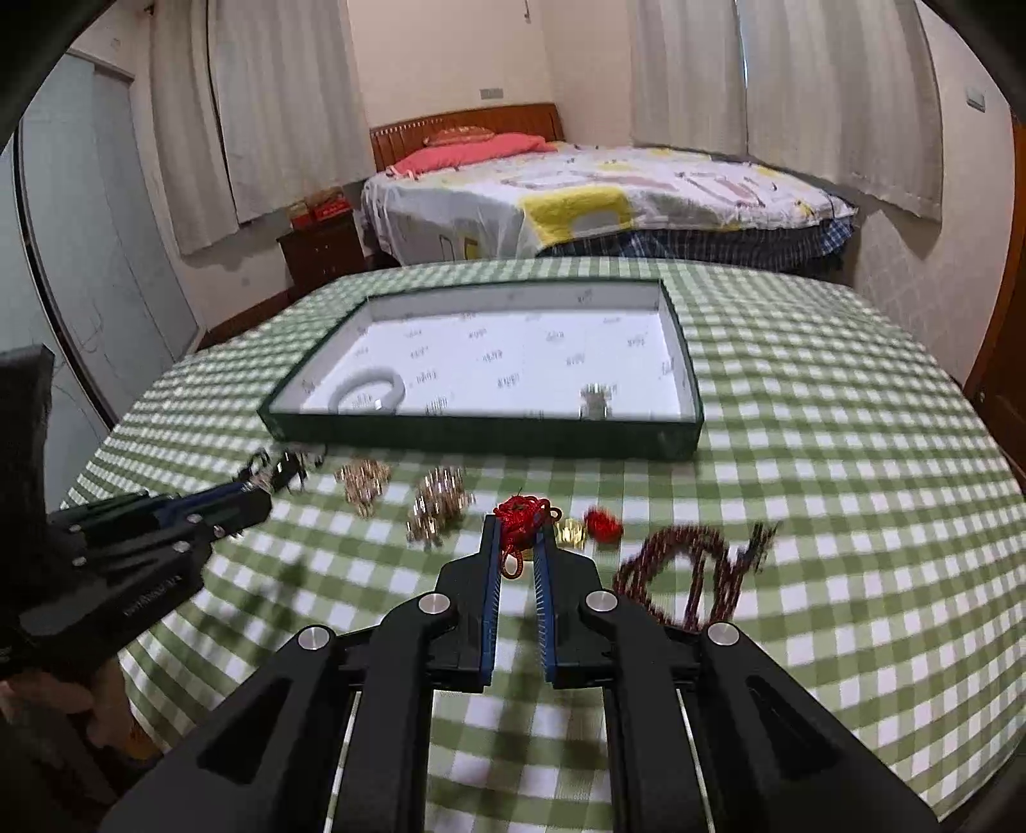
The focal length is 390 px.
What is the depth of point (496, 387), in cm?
30.4
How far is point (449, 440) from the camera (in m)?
0.25
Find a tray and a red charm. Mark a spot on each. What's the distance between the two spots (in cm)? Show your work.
Tray: at (493, 366), depth ≈ 32.8 cm
Red charm: at (603, 527), depth ≈ 18.8 cm
Offset across the image ≈ 12.0 cm
Depth offset = 32.8 - 18.8 = 14.0 cm
Total distance = √(offset across the image² + depth offset²) = √(12.0² + 14.0²) = 18.4 cm
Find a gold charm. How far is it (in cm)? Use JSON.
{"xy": [365, 478], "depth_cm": 24.8}
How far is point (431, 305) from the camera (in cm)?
41.4
